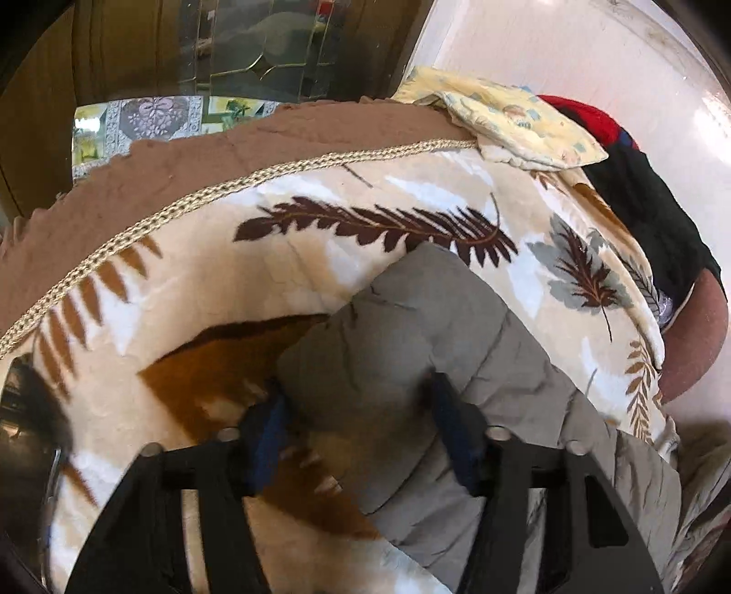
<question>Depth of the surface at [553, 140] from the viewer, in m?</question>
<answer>0.297 metres</answer>
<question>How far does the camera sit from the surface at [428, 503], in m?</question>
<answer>0.089 metres</answer>
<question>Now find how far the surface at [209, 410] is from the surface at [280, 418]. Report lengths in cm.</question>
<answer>3.2 centimetres</answer>
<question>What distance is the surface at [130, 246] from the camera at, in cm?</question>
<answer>12.0 centimetres</answer>
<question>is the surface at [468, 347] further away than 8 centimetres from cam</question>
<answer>yes</answer>
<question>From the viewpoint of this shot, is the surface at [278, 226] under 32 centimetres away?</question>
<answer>yes</answer>
